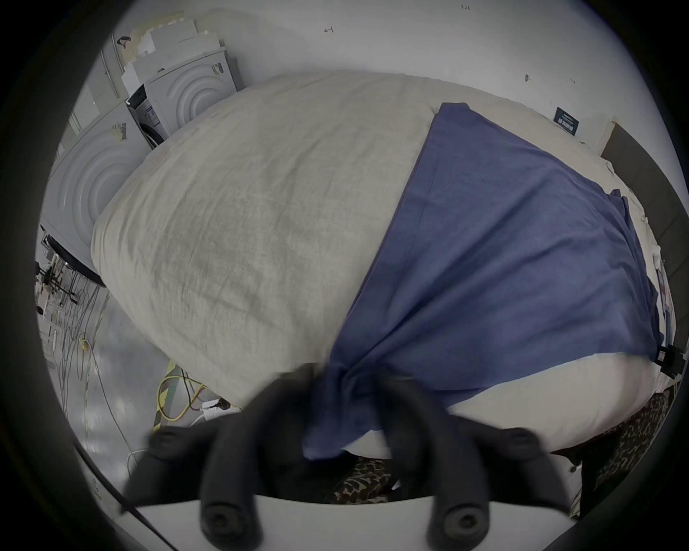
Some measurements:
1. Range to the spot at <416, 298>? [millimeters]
155 mm.
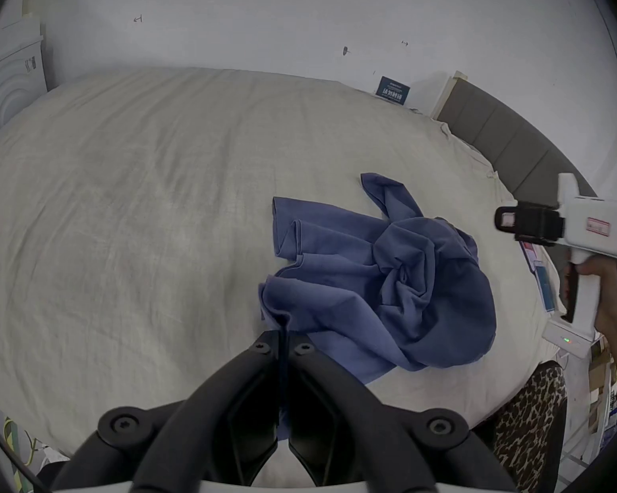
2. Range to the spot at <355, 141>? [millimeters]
467 mm.
